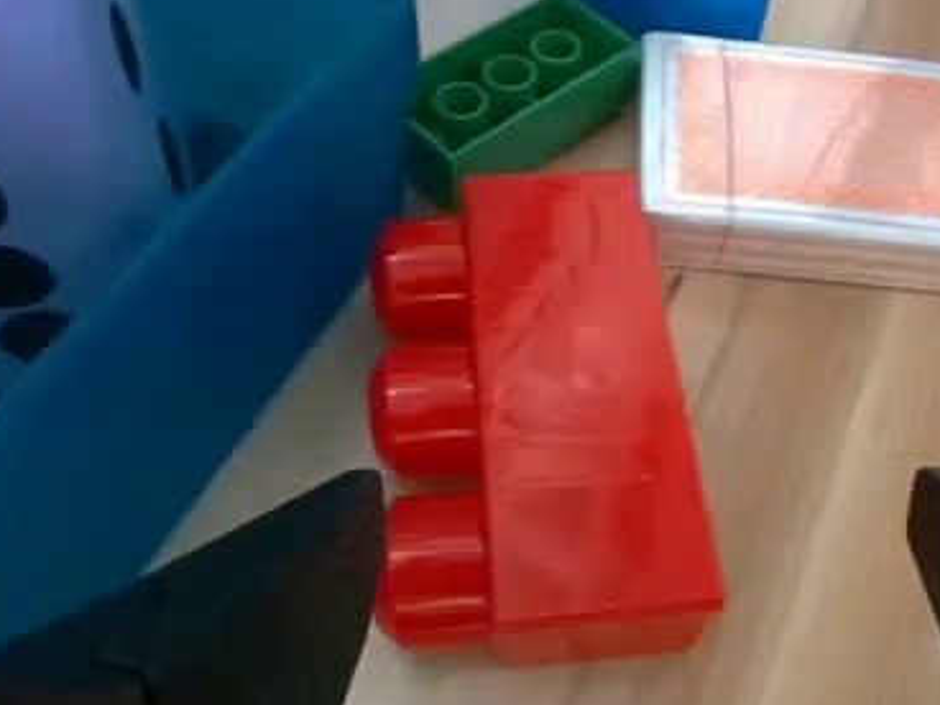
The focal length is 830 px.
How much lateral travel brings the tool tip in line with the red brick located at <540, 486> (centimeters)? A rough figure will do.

left 2 cm

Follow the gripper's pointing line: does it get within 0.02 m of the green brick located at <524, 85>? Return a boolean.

false

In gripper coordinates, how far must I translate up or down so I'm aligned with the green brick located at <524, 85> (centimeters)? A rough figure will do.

up 5 cm

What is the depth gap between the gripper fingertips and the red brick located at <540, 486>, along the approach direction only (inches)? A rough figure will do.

1 in

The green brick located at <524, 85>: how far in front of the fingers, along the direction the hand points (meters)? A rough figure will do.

0.12 m

